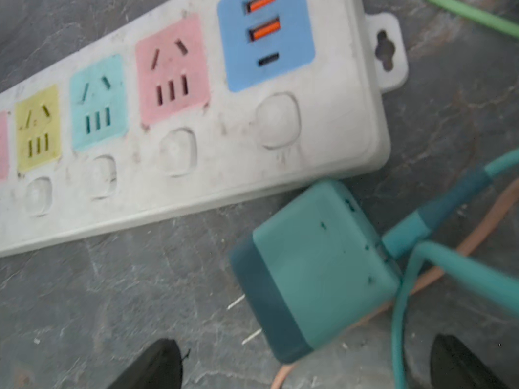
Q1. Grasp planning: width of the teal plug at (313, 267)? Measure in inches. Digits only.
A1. 1.8

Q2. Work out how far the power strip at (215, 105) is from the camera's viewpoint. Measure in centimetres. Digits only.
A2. 11.8

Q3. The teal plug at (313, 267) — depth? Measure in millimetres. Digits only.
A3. 103

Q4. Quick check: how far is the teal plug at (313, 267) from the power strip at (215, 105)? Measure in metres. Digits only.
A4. 0.063

